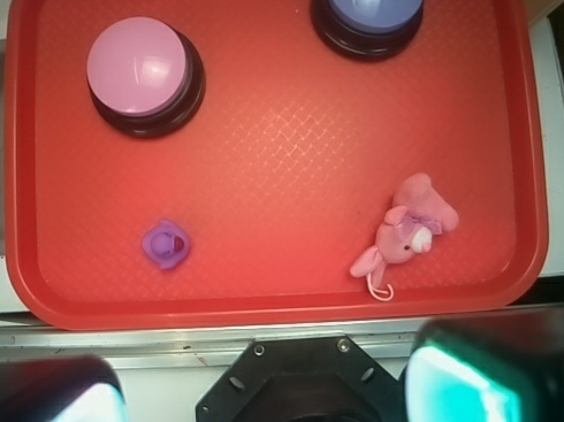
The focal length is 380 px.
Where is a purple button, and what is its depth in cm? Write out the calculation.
Location: (136, 62)
Edges: (136, 17), (136, 115)
Size in pixels = 115 - 17 = 98 px
True size: about 7.2 cm
Depth = focal length * true size / size in pixels = 380 * 7.2 / 98 = 27.9 cm
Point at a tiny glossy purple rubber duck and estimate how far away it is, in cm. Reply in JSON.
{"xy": [167, 248], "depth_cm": 28.7}
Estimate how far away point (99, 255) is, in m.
0.29
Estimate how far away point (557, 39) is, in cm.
32.4
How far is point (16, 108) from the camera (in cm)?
29.0
